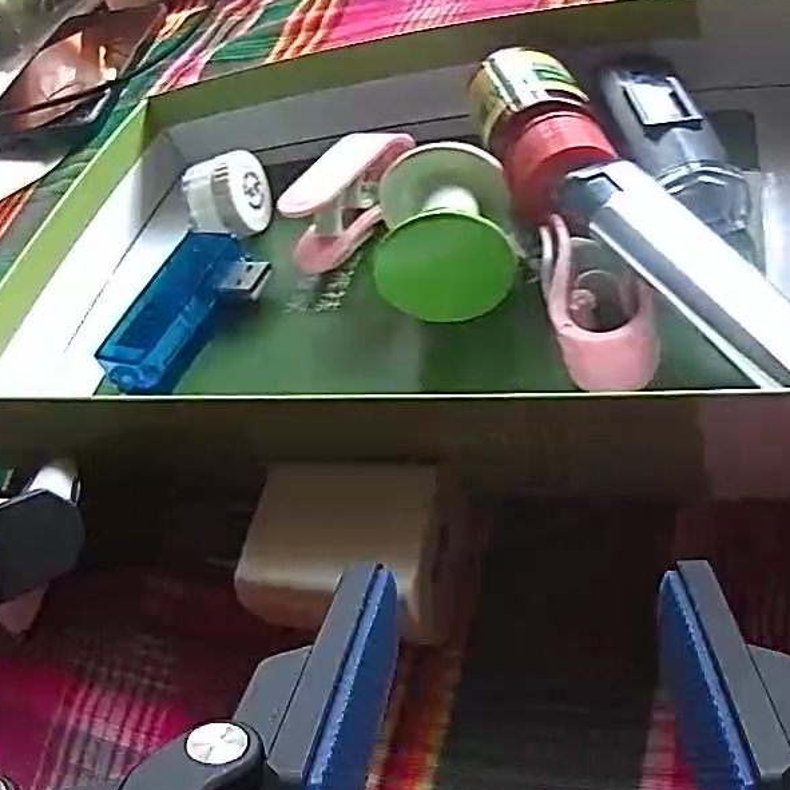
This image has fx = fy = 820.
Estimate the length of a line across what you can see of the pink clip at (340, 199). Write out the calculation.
Physical span ≈ 4.6 cm
Endpoints: (294, 246), (407, 134)
Apparent span = √((407 − 294)² + (246 − 134)²) = 159 px
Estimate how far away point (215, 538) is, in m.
0.179
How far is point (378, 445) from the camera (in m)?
0.154
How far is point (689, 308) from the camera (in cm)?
15.8
